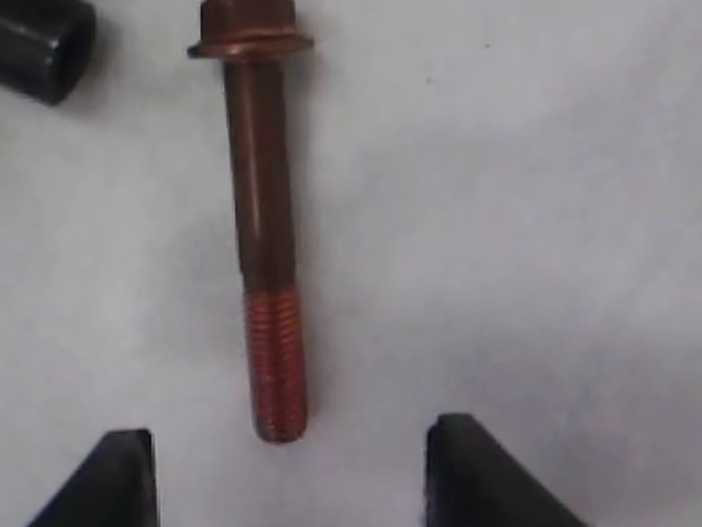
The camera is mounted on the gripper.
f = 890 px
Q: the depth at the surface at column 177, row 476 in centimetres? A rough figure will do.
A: Roughly 17 cm.
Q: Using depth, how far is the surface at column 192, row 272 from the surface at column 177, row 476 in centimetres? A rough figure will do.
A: Roughly 4 cm.
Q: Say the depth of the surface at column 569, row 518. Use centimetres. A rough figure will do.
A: Roughly 9 cm.
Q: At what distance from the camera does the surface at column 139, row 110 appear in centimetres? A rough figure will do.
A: Roughly 15 cm.
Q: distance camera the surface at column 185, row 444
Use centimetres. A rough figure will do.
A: Roughly 16 cm.
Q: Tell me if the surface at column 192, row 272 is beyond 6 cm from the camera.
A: Yes.
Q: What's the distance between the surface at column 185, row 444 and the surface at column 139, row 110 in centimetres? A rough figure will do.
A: Roughly 6 cm.
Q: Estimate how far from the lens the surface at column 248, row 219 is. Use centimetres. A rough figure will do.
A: Roughly 15 cm.
